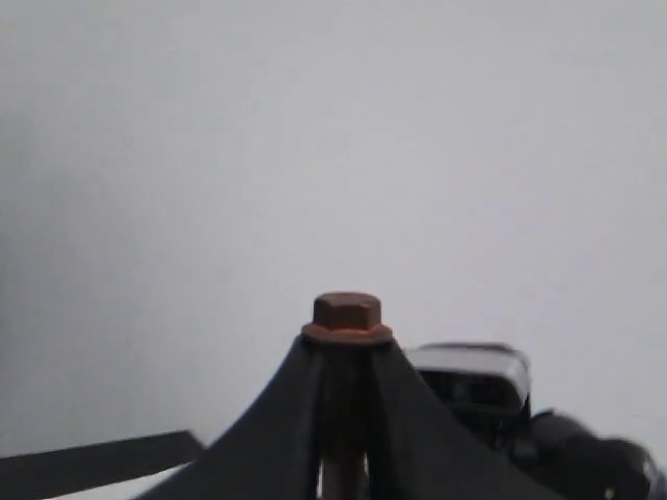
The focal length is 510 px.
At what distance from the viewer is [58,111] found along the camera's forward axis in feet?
2.468

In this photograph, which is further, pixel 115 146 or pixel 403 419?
pixel 115 146

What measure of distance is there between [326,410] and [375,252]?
618 mm

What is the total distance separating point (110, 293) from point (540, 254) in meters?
0.613

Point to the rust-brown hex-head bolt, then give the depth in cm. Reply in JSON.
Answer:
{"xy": [346, 311], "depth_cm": 10.5}

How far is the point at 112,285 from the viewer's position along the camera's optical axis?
30.59 inches

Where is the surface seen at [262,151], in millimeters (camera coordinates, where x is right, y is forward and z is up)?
(-104, 737, 109)

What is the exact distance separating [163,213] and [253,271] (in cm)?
15.9

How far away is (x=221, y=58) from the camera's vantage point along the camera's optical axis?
72.7 cm

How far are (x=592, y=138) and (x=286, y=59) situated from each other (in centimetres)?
41.3

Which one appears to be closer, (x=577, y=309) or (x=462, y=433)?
(x=462, y=433)

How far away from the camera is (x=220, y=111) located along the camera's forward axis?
0.737m

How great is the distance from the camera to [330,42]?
71.5 cm

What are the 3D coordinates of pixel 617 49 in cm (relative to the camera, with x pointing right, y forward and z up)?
(34.9, 64.0, 22.0)

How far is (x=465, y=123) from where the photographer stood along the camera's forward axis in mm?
687

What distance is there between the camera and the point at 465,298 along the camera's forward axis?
0.686 meters

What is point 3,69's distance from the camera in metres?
0.750

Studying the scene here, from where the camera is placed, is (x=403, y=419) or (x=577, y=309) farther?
(x=577, y=309)
